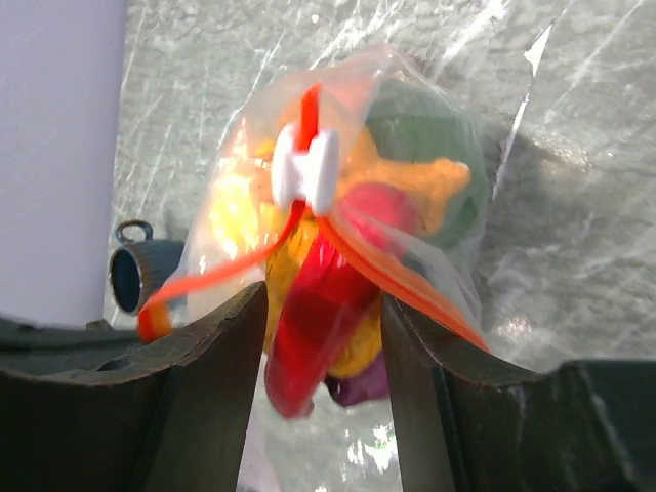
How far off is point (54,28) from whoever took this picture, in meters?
It's 0.485 m away.

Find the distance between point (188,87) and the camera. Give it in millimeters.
The camera is 434 mm from point (188,87).

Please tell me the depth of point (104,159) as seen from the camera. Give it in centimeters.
Somewhere near 57.1 cm.

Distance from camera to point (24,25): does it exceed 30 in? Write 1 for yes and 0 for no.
0

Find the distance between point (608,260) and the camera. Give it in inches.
Its depth is about 8.4 in.

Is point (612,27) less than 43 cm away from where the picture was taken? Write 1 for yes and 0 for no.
1

